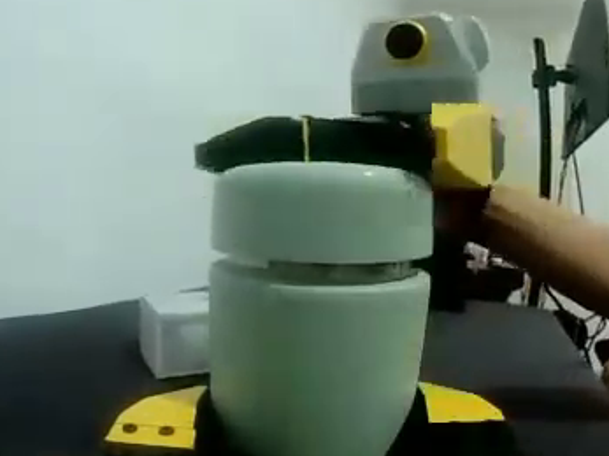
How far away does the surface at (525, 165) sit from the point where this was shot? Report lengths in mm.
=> About 2092 millimetres.
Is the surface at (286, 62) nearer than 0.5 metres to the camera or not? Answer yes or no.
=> no
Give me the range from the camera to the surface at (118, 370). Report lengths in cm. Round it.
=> It's roughly 30 centimetres from the lens.
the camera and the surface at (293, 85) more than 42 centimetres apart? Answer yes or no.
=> yes
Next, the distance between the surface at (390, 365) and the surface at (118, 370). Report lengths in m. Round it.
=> Around 0.31 metres, point to point.
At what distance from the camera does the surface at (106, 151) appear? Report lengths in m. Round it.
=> Depth: 0.51 metres.
